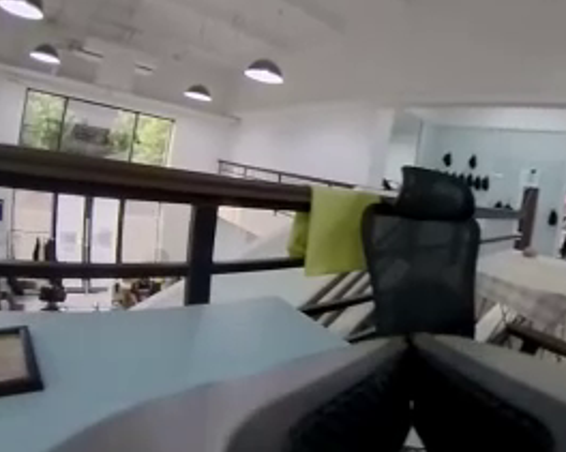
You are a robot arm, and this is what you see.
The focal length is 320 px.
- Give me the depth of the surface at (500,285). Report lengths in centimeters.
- Seen from the camera, the surface at (500,285) lies at a depth of 120.4 cm.
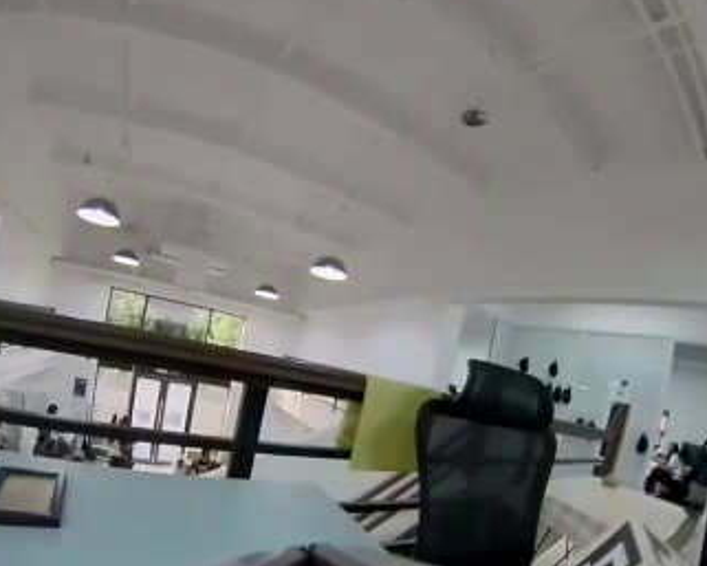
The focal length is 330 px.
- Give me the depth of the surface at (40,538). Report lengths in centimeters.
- Seen from the camera, the surface at (40,538) lies at a depth of 20.2 cm.
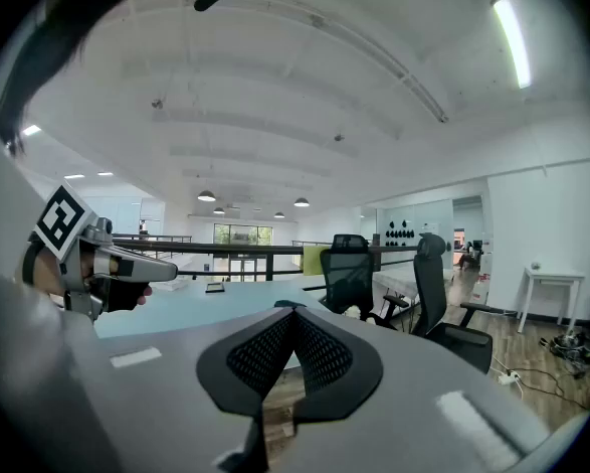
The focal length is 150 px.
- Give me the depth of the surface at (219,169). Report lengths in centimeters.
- Seen from the camera, the surface at (219,169) lies at a depth of 472.8 cm.
